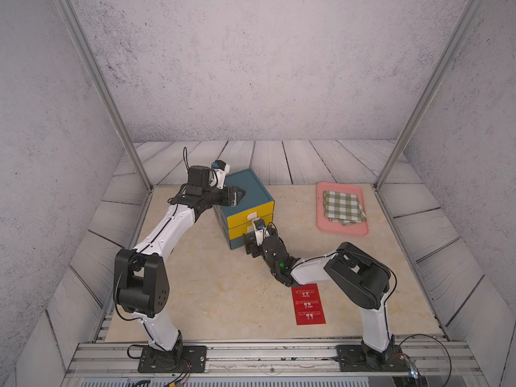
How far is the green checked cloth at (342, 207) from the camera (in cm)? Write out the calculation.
Endpoints: (323, 207), (362, 207)
True size ≈ 17.7 cm
Size in pixels = 362 - 323 = 39 px
Focal length ≈ 240 px
Distance from the camera = focal length * true size / size in pixels = 240 * 17.7 / 39 = 108.9 cm
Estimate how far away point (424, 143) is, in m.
0.95
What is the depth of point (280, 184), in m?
1.27
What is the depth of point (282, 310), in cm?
84.8
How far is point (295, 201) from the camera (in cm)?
117.7
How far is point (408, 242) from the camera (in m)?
1.07
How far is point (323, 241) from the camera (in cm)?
103.2
